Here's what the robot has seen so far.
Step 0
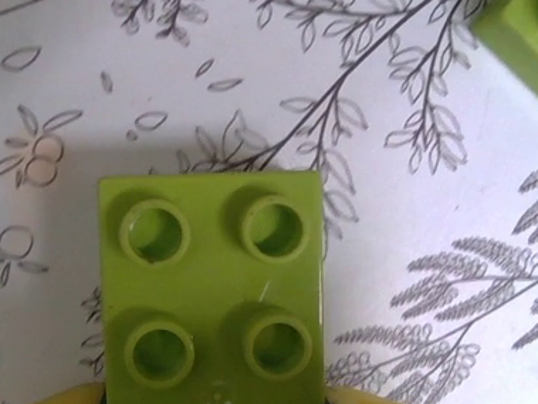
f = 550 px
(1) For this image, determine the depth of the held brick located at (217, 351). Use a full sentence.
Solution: The image puts the held brick located at (217, 351) at a depth of 0.078 meters.
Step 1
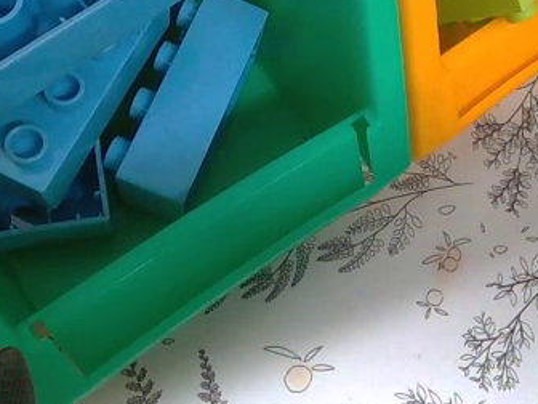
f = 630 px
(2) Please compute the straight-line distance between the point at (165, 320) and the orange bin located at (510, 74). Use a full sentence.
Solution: The actual distance between the point at (165, 320) and the orange bin located at (510, 74) is close to 0.126 meters.
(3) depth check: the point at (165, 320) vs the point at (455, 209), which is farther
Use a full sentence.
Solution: Ranking the point at (165, 320) and the point at (455, 209) by depth, the farther comes out as the point at (455, 209).
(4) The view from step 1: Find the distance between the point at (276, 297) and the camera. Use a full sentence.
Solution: The camera sees the point at (276, 297) at a depth of 0.200 meters.
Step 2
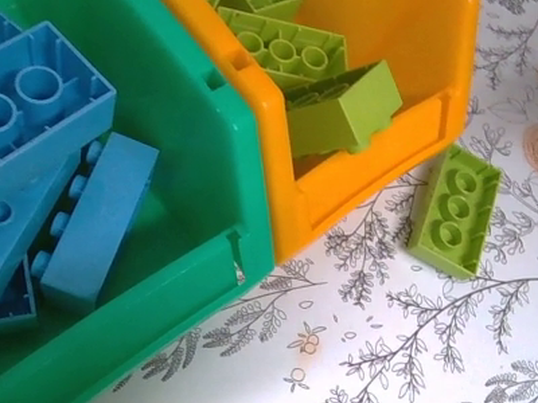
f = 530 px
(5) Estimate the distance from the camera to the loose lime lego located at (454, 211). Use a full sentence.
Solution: The loose lime lego located at (454, 211) is at a depth of 0.268 meters.
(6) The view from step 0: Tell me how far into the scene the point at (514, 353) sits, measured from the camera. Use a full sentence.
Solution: From where the picture was taken, the point at (514, 353) is about 0.109 meters away.
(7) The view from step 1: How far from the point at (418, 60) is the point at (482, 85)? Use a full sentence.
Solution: The point at (418, 60) lies at a distance from the point at (482, 85) of about 0.037 meters.
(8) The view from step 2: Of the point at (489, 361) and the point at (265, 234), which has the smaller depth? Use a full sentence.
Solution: Of the point at (489, 361) and the point at (265, 234), the one in front from the camera's view is the point at (265, 234).
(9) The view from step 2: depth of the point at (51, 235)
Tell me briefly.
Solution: The depth at the point at (51, 235) is 0.185 meters.
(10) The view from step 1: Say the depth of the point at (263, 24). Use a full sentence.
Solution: Along the camera's viewing axis, the point at (263, 24) is 0.181 meters out.
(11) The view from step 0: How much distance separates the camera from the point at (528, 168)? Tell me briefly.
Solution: The point at (528, 168) sits 0.108 meters from the camera.
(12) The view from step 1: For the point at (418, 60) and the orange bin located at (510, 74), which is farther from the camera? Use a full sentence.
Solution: Between the orange bin located at (510, 74) and the point at (418, 60), the one that lies farther from the camera is the orange bin located at (510, 74).
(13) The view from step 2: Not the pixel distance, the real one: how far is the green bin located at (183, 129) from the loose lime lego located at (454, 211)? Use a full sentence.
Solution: The vector from the green bin located at (183, 129) to the loose lime lego located at (454, 211) has a length of 0.153 meters.
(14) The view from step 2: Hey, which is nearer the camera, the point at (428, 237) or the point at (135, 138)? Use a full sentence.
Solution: Comparing how far the point at (428, 237) and the point at (135, 138) are from the camera, the nearer is the point at (135, 138).
